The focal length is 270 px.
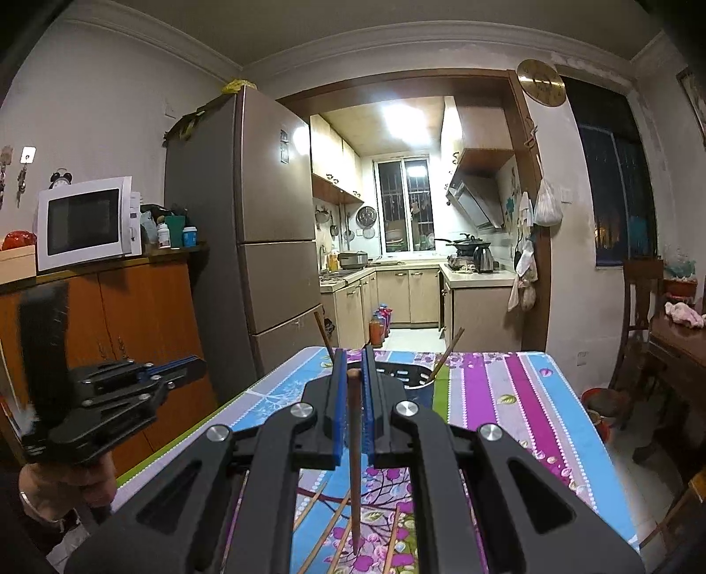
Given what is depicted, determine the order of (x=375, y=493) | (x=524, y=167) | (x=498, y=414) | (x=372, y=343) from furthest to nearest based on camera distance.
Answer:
(x=372, y=343) → (x=524, y=167) → (x=498, y=414) → (x=375, y=493)

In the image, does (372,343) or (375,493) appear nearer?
(375,493)

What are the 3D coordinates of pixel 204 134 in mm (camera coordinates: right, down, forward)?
(-686, -715, 940)

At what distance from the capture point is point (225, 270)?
0.993 meters

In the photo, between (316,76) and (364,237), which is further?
(364,237)

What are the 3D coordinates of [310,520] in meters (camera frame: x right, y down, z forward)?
(-0.058, 0.299, 0.256)

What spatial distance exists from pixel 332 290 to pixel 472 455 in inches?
73.26

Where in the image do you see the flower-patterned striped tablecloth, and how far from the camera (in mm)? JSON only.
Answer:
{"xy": [520, 410], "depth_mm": 426}

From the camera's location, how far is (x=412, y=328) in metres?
3.277

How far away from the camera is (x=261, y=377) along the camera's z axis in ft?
3.368

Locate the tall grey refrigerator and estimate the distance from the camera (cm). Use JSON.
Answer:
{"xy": [261, 230], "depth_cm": 101.9}

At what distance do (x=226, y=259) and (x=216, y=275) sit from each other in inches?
3.55

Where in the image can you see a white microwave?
(87,223)

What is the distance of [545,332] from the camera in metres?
1.298

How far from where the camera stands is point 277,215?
1.115 meters

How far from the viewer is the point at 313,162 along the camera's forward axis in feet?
6.410

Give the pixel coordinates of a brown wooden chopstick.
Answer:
(354, 463)

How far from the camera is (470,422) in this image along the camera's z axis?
1.408 ft

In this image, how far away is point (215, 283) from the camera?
102.5 centimetres

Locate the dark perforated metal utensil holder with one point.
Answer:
[410,381]

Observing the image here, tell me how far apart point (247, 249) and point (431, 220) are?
121.87 inches

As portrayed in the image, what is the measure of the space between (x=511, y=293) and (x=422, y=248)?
2.221m
